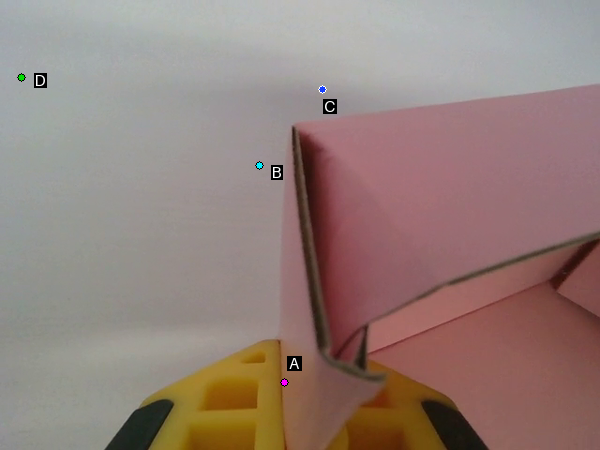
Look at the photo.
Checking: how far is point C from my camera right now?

276 millimetres

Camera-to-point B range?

241 millimetres

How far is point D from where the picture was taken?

210 millimetres

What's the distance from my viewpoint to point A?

70 millimetres

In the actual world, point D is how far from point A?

239 millimetres

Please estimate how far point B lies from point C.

84 millimetres

